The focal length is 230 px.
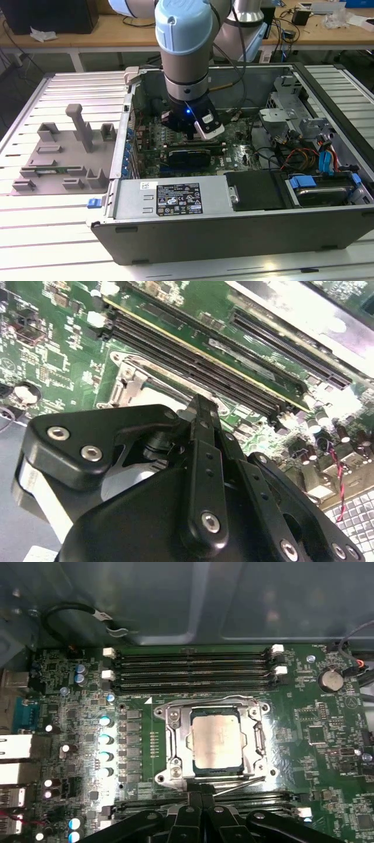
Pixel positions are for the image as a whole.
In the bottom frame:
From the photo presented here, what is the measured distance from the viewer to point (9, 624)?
144 millimetres

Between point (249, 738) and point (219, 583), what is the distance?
12.1 centimetres

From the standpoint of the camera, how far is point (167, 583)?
15.0 cm

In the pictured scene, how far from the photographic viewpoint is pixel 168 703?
0.20 meters

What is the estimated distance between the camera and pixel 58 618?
0.17m

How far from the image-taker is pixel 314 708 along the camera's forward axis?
21.3cm

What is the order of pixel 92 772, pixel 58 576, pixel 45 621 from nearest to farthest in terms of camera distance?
pixel 58 576 → pixel 45 621 → pixel 92 772

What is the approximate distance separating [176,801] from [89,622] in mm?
157

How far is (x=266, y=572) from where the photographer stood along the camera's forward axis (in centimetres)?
14.1

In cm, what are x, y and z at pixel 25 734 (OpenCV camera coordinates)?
(-13.2, 2.3, 18.8)

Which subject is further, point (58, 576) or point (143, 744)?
point (143, 744)

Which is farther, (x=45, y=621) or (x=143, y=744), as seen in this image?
(x=143, y=744)

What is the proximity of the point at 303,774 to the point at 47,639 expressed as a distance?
0.816ft

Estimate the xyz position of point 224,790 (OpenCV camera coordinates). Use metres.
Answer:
(0.031, 0.069, 0.187)

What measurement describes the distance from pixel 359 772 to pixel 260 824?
15.6 centimetres

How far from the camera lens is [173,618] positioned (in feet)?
0.61

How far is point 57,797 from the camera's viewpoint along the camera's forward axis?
0.18m
